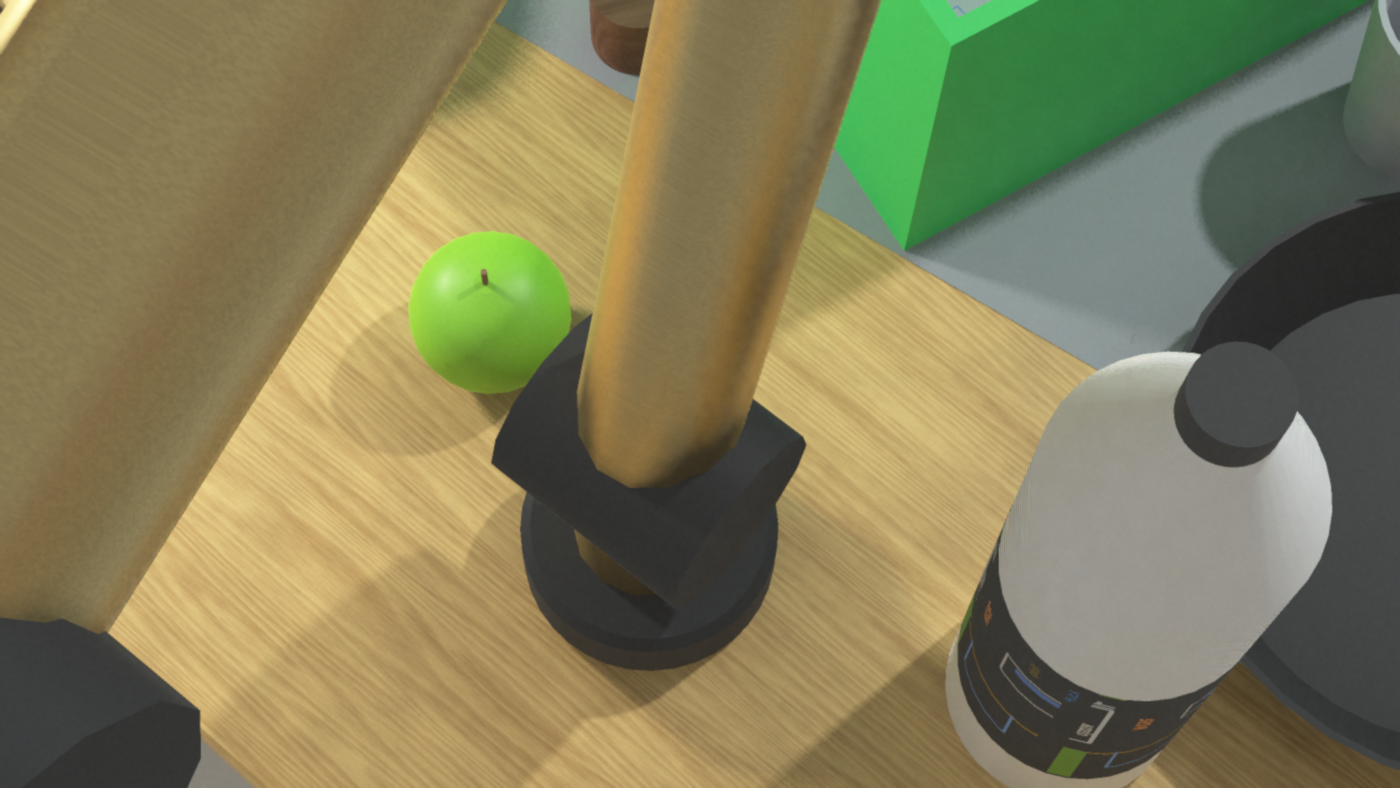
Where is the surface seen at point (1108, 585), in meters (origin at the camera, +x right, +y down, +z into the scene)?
(0.117, 0.055, 0.708)

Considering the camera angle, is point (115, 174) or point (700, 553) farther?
point (700, 553)

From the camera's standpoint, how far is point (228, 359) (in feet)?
1.08

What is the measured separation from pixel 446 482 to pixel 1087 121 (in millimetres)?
294

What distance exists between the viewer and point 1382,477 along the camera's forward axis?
971mm

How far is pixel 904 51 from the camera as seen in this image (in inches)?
35.15

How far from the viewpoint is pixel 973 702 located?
0.89m

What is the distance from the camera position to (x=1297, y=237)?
0.96 m

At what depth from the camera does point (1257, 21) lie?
1.00 metres

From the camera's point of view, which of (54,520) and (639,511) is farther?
(639,511)

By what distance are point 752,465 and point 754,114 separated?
20.2cm

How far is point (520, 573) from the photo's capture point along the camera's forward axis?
95.5 centimetres

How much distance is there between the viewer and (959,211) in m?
1.00

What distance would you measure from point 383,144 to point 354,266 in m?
0.67

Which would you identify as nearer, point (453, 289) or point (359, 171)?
point (359, 171)

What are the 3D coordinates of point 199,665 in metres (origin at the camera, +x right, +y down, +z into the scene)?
(-0.190, 0.103, 0.940)

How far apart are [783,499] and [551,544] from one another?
0.10 m
